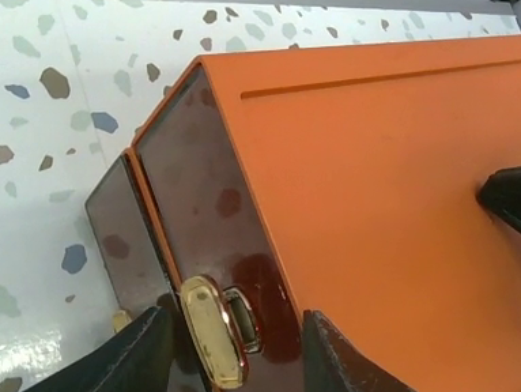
Input: How far into the scene is the gold latch near (213,334), counting from the camera?
Output: Looking through the camera, the gold latch near (213,334) is about 16.9 cm away.
Input: Estimate the camera's range to the spot at pixel (515,323).
Output: The distance from the camera to the spot at pixel (515,323) is 20.6 cm.
Input: Distance of the spot at pixel (449,138) from the lens?
Output: The estimated depth of the spot at pixel (449,138) from the camera is 22.1 cm.
Input: how far is the gold latch near (213,334) from the spot at pixel (515,323) in real life
Output: The gold latch near (213,334) lies at a distance from the spot at pixel (515,323) of about 12.3 cm.
Input: Estimate how far the spot at pixel (390,294) lies from the spot at pixel (449,138) in the physical scene.
Output: The distance of the spot at pixel (449,138) from the spot at pixel (390,294) is about 8.0 cm.
